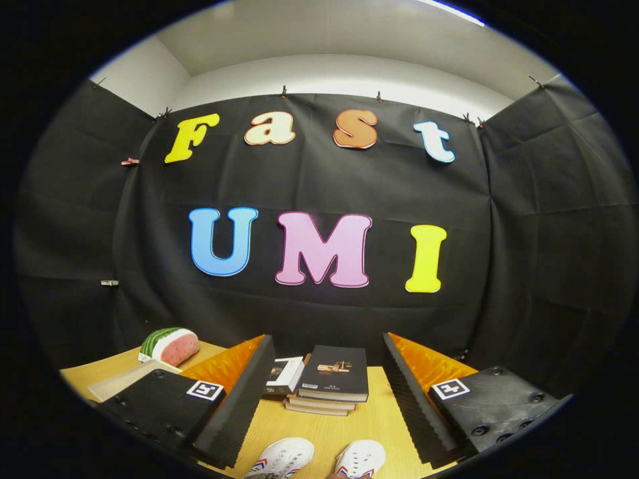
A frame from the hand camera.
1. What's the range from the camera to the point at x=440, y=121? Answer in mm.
Looks like 907 mm.
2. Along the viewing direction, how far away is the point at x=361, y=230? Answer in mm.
The depth is 847 mm.
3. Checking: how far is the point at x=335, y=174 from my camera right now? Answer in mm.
Around 876 mm.
